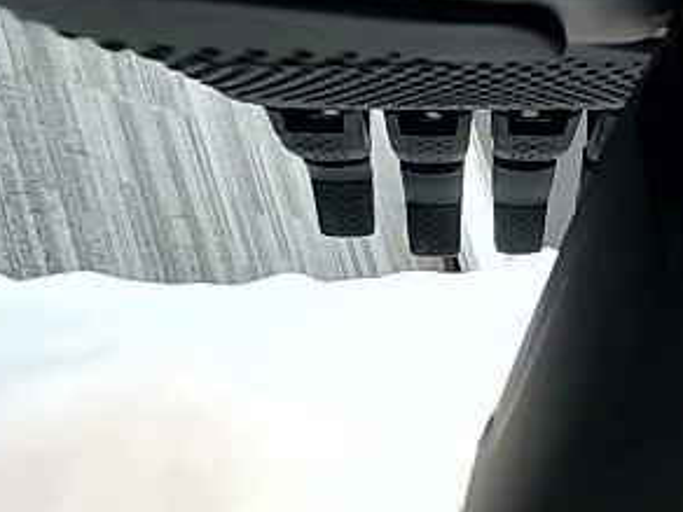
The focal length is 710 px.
- Pixel column 581, row 354 is how far from the camera (centimeters)?
= 6.9
- Pixel column 244, row 237 is how far from the camera (centimeters)?
= 108.7
- Pixel column 253, row 190 is how far from the camera (centimeters)?
= 114.6
- Pixel column 162, row 29 is how far from the camera (centimeters)?
= 7.4
- Pixel column 10, row 447 is how far from the camera (centimeters)?
= 22.0
- Pixel column 583, row 160 is how far from the camera (centimeters)?
= 14.5
- What depth does the camera see pixel column 73, row 153 at (centimeters)?
= 88.7
- Based on this photo, what's the distance between pixel column 253, row 190 and pixel column 73, row 153 (centimeters)?
= 30.8
